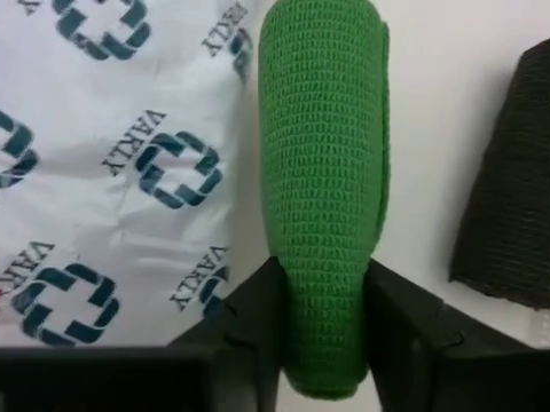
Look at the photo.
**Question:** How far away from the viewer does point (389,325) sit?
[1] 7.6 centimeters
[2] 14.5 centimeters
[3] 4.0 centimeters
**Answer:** 1

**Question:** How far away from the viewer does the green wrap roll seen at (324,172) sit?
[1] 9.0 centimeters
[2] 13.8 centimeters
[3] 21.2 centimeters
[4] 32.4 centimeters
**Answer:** 1

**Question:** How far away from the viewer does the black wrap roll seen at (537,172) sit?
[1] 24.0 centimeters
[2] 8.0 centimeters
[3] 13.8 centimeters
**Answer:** 3

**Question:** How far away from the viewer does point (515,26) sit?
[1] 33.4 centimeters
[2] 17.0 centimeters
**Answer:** 2

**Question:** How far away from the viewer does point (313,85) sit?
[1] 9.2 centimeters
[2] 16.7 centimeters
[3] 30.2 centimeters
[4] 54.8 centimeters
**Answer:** 1

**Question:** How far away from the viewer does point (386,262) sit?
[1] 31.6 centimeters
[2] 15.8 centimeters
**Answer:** 2

